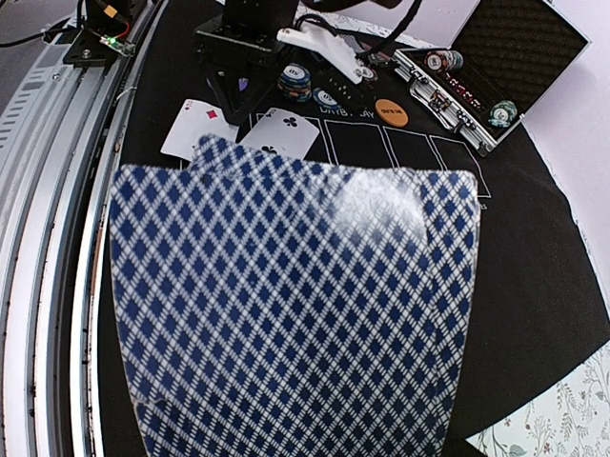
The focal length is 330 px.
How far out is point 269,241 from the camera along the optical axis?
0.176ft

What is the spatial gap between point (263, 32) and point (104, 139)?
19.5cm

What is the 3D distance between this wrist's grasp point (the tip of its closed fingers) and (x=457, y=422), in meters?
0.222

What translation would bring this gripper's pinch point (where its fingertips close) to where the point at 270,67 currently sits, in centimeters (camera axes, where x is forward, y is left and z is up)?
(11.4, 2.7, 16.3)

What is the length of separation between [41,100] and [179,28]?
0.196 meters

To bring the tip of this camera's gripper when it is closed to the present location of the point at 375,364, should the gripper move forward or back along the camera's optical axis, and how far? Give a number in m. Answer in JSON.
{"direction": "back", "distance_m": 0.037}

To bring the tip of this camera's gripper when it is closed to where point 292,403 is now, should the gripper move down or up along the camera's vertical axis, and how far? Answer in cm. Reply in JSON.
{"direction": "up", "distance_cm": 2.1}

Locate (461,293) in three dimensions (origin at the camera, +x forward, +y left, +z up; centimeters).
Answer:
(5.7, -3.0, -1.3)

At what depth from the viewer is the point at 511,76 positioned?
476 mm

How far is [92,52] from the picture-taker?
0.959 feet

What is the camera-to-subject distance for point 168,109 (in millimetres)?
277

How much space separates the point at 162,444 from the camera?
0.141 ft

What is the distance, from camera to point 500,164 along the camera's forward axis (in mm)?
437

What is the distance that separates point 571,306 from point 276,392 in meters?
0.487

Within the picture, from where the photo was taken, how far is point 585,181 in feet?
1.477

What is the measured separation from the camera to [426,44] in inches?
23.24

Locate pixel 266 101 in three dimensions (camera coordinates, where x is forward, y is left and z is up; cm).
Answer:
(33.9, 4.5, 13.8)

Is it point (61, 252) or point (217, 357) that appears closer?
point (217, 357)

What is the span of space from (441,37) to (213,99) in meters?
0.619

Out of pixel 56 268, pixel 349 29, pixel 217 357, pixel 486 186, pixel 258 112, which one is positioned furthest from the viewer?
pixel 349 29

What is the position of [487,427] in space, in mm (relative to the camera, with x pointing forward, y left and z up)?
(231, -170, -189)

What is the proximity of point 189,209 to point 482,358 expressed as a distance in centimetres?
31.5

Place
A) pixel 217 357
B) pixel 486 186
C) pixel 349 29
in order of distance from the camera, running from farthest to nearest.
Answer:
pixel 349 29
pixel 486 186
pixel 217 357

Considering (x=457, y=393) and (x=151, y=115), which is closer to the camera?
(x=457, y=393)

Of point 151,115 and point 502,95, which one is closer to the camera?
point 151,115

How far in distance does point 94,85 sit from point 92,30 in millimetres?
95

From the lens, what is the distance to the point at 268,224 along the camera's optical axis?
5.4 cm
